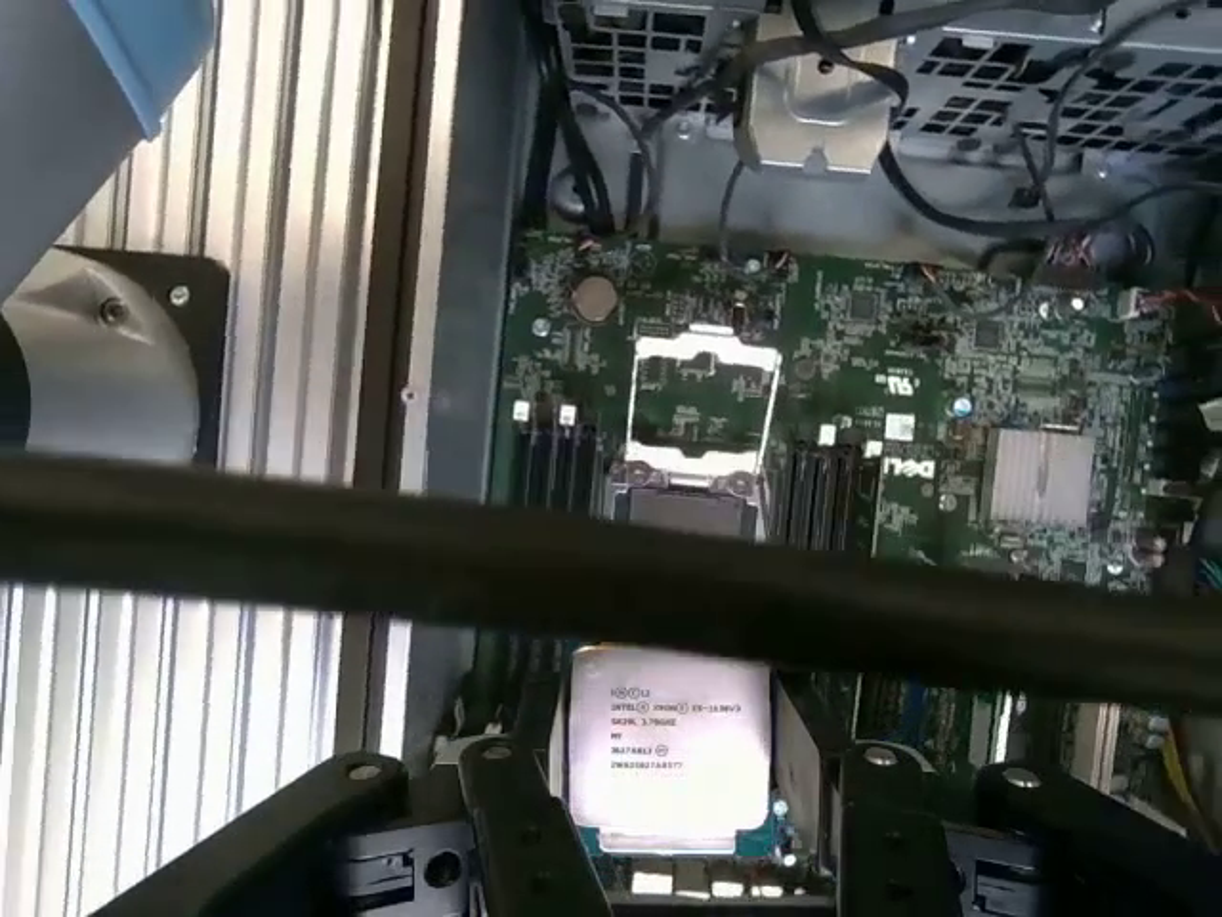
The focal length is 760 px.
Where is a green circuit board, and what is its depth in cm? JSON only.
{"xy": [909, 362], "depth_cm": 35.0}
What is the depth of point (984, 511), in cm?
34.7
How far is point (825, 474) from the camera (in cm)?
34.5
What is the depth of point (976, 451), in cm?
35.0
